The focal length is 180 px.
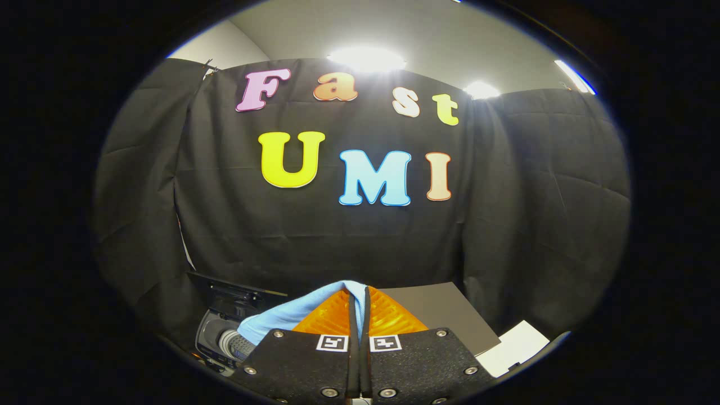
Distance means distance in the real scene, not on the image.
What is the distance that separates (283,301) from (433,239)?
903 millimetres

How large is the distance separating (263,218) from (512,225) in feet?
4.28

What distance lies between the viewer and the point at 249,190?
752 mm

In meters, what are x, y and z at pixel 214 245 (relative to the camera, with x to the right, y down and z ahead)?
(-0.761, 0.206, 0.689)

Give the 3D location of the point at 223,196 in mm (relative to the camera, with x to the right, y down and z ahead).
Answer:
(-672, -75, 690)

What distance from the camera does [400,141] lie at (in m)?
0.88

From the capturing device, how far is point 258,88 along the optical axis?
2.041 ft

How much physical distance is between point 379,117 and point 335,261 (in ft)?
2.93

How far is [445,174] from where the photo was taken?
0.96 m

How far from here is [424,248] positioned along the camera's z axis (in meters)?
1.04

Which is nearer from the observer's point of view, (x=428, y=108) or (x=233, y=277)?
(x=233, y=277)

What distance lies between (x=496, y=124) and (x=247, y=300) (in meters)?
1.53

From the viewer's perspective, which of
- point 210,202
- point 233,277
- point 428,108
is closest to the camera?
point 210,202

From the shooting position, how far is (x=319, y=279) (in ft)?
3.09

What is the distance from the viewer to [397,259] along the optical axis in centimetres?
101.3

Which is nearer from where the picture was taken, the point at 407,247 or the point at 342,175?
the point at 342,175

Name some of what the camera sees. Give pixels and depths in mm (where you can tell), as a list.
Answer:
- dark grey board [445,315]: 328 mm
- light blue cloth [281,320]
- white sheet [514,349]
- small washing machine [216,337]
- black cloth wall [348,236]: 926 mm

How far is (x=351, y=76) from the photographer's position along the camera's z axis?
2.435 feet
